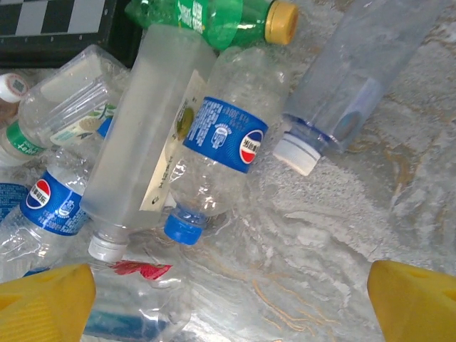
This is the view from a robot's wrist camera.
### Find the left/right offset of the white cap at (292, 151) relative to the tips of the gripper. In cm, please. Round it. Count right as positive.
4

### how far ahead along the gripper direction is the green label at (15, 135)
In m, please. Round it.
0.20

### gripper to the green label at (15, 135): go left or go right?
left

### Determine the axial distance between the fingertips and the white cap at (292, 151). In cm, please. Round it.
11

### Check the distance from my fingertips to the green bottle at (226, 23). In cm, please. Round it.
20

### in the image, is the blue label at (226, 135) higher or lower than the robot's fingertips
Higher.

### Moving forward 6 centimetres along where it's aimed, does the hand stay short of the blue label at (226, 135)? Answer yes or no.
Yes.

